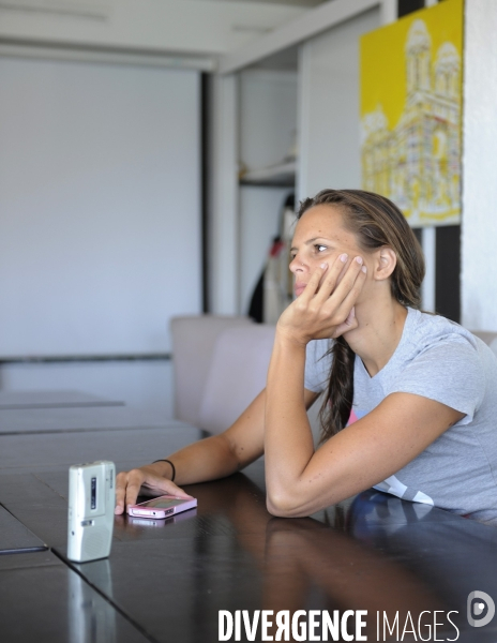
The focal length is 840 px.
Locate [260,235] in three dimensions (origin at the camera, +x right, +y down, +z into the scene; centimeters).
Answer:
(7, -50, 488)

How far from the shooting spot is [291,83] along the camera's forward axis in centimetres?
487

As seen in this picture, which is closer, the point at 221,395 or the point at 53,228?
the point at 221,395

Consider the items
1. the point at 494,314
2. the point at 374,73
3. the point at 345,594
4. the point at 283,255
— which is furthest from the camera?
the point at 283,255

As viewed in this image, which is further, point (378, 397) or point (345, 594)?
point (378, 397)

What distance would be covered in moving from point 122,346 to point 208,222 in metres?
0.89

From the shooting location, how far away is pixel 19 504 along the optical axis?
133cm

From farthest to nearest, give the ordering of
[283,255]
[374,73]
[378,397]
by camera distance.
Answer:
[283,255], [374,73], [378,397]

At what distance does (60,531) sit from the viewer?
1.17 meters

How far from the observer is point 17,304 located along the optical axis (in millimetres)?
4457

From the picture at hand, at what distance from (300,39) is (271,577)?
3.27m

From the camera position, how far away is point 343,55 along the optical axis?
3.61 meters

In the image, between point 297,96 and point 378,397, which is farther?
point 297,96

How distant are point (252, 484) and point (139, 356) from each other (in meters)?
3.24

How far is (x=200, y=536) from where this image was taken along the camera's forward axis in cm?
115

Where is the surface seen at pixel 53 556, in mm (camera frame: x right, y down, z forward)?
(-246, 295, 1050)

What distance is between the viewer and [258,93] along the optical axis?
4840mm

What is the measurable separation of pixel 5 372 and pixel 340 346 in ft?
10.6

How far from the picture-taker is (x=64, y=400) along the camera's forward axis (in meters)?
2.78

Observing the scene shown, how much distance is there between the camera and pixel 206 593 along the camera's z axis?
915 mm

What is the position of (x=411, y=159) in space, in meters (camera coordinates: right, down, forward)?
(0.58, -0.57, 2.95)

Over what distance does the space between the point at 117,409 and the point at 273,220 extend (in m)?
2.58

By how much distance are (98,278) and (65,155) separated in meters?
0.68
